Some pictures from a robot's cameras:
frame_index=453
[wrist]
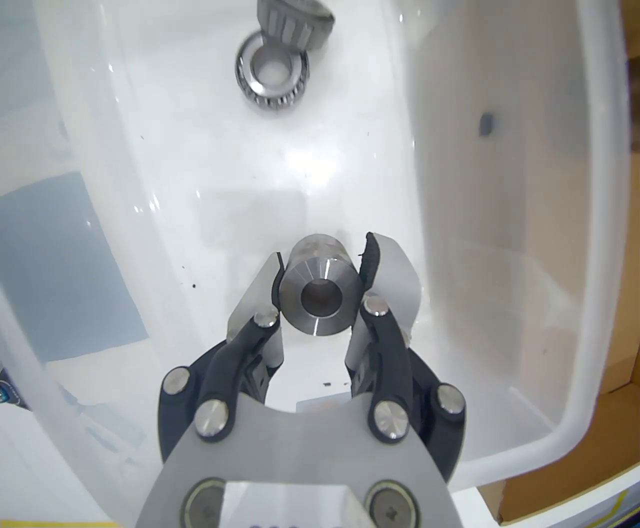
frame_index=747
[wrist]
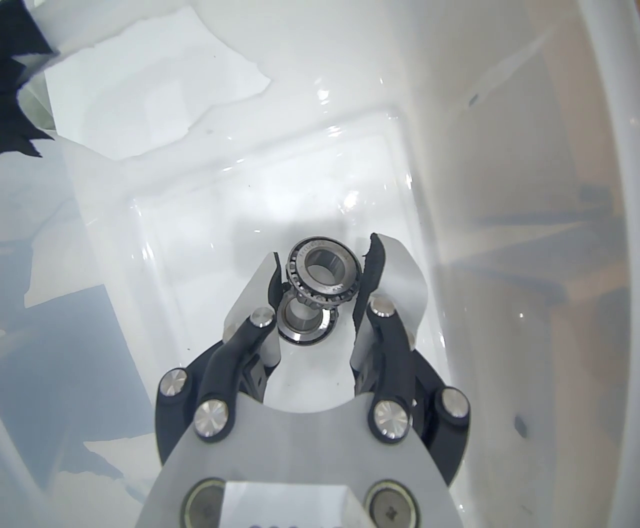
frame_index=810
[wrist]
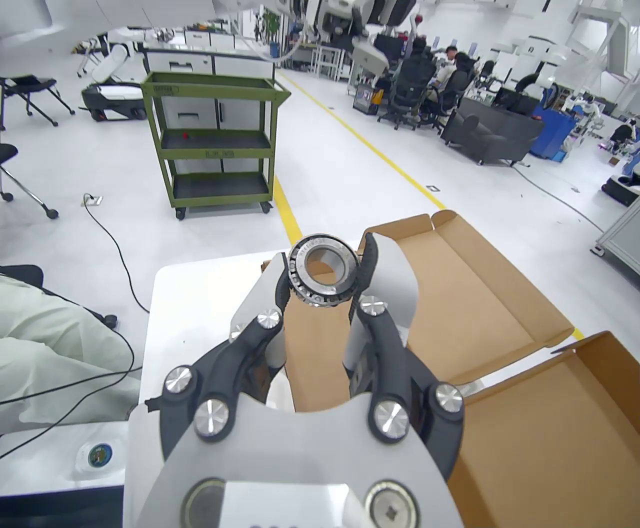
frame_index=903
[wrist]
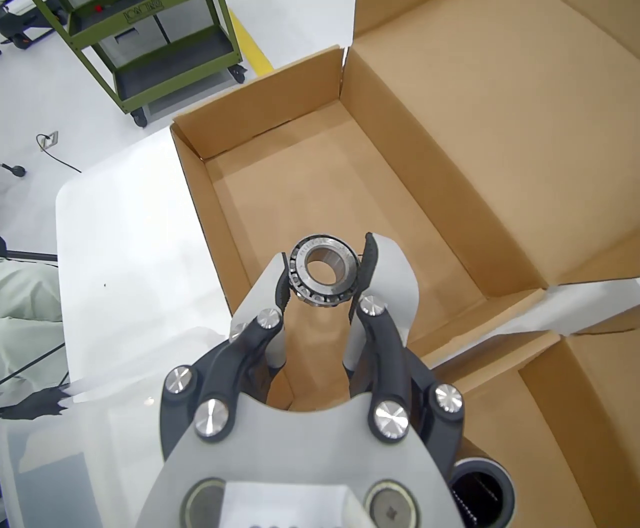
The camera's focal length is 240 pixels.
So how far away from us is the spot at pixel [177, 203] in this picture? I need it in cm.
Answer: Around 29.9 cm.
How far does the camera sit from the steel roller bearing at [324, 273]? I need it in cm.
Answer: Around 24.0 cm.
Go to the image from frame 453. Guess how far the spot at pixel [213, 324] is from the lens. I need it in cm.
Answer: Around 16.4 cm.
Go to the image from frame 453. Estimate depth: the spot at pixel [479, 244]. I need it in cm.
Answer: Around 11.4 cm.
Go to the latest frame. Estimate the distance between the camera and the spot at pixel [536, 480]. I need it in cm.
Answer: Around 16.8 cm.
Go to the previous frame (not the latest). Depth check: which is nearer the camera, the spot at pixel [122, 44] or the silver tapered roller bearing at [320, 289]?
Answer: The silver tapered roller bearing at [320, 289].
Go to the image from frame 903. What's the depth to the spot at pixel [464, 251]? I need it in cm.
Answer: Around 21.6 cm.
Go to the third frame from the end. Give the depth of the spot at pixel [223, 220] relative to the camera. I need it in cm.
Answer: Around 14.0 cm.
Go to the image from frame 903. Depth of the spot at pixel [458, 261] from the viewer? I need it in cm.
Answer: Around 22.9 cm.
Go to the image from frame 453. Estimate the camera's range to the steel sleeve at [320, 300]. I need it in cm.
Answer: Around 10.4 cm.
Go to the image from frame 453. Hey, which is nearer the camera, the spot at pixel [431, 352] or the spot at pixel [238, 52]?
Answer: The spot at pixel [238, 52].
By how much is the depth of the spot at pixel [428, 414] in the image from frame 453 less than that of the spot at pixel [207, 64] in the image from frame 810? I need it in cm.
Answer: 121.0 cm.
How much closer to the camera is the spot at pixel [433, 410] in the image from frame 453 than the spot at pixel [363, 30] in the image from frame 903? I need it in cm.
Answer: 18.3 cm.
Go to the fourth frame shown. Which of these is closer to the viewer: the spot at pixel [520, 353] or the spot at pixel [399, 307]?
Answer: The spot at pixel [399, 307].
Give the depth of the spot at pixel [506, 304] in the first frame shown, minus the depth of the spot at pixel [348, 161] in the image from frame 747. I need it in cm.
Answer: -2.5 cm.
